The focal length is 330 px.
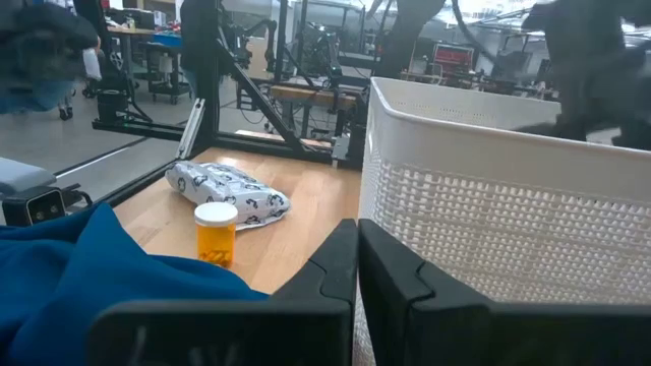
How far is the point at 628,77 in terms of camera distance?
288 millimetres

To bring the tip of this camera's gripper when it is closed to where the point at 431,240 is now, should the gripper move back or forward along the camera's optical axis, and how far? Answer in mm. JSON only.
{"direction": "forward", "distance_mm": 59}

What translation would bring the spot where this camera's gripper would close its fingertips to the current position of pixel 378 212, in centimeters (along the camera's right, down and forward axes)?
(1.9, -0.3, 6.7)

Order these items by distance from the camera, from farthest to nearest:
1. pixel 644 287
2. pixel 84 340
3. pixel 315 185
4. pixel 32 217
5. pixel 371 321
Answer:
pixel 315 185 > pixel 32 217 > pixel 644 287 > pixel 84 340 > pixel 371 321

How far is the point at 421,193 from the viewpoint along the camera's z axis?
0.518 ft

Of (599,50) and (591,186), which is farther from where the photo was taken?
(599,50)

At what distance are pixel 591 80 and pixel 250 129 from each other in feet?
2.215

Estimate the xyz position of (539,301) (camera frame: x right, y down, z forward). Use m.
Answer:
(0.117, 0.064, 0.176)

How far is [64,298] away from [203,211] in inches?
8.11

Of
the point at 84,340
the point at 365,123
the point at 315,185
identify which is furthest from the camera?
the point at 365,123

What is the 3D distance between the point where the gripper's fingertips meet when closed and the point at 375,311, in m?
0.032

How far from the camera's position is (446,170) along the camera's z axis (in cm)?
15.1

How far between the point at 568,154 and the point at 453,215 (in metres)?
0.054

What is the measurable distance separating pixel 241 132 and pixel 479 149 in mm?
744

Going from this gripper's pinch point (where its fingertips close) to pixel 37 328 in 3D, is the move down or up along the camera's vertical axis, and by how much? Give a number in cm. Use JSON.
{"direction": "down", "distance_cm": 4.2}

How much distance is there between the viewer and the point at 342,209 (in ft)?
1.775

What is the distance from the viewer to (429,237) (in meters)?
0.167

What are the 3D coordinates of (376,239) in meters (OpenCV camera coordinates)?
(0.014, 0.015, 0.087)

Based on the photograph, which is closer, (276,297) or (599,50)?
(276,297)

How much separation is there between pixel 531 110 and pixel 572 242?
0.940 feet

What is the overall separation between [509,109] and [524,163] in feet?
0.963

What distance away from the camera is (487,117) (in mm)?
399

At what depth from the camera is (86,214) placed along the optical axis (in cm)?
22.7

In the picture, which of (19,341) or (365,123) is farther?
(365,123)

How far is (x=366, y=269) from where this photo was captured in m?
0.087

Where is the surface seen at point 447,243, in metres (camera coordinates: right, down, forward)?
(0.063, 0.030, 0.167)

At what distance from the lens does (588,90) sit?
0.309 m
